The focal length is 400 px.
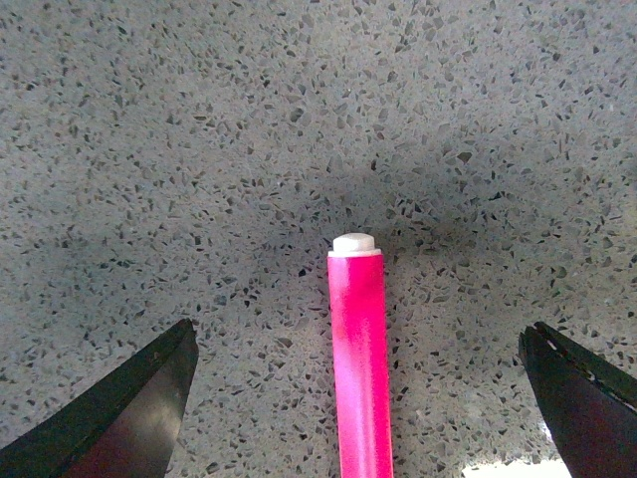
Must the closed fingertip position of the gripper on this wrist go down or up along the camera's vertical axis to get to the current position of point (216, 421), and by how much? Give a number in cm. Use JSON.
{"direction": "down", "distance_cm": 3.3}

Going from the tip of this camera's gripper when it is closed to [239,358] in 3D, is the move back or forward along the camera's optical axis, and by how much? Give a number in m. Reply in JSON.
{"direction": "forward", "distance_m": 0.021}

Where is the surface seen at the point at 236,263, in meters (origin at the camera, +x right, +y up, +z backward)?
(-0.025, -0.006, -0.120)

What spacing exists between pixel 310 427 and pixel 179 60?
0.388 ft

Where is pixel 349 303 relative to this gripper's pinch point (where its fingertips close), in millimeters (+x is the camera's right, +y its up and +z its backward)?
(0, 7, -6)

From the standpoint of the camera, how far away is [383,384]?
10.6cm

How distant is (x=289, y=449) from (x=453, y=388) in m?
0.053

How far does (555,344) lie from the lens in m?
0.087

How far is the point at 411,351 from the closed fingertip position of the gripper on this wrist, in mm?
27

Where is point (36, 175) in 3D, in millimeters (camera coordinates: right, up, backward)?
(-89, 21, -124)

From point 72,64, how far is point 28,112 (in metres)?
0.021

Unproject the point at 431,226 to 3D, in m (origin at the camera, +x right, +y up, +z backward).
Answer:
(0.033, 0.005, -0.115)

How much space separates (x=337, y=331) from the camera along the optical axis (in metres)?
0.110

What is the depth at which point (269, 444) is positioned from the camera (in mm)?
121

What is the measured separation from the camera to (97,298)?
0.124 meters

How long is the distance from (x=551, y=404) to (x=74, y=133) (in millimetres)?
150

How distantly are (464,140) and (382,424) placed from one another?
8.3 cm

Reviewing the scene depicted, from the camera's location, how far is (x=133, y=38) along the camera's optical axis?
4.72 inches

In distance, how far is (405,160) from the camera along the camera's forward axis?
0.115 m

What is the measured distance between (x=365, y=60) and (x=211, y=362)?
0.334ft

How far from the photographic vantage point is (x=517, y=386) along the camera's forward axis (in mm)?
115

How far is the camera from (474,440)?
4.56 inches
